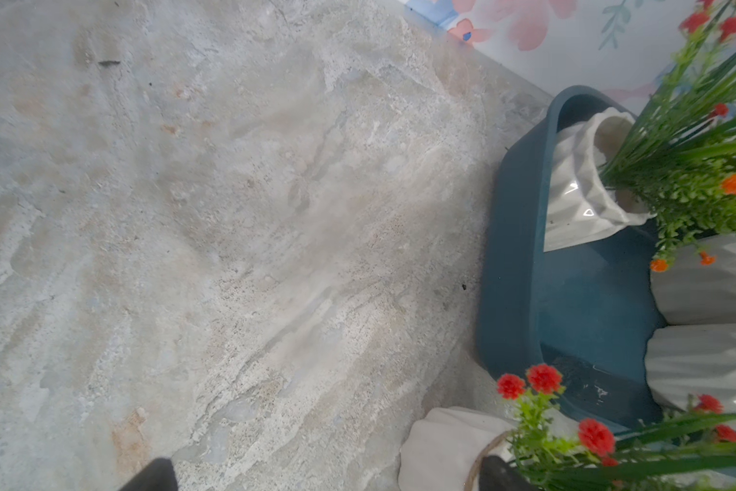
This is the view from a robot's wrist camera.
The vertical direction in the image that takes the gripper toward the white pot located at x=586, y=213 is up.
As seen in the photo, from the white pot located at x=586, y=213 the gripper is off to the left.
